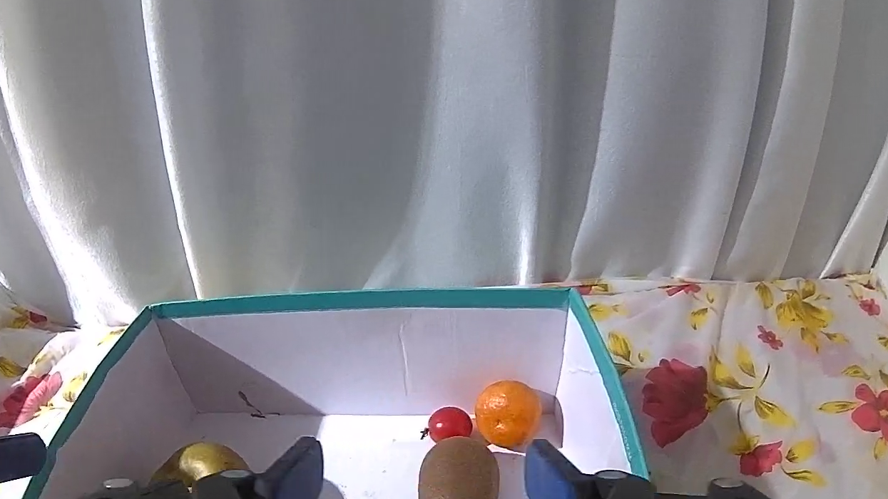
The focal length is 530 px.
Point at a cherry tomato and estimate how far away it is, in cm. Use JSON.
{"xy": [448, 422], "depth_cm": 35.1}
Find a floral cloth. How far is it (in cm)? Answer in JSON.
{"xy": [800, 387], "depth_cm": 36.1}
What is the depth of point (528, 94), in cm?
37.1
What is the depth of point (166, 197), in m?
0.42
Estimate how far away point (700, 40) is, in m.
0.33
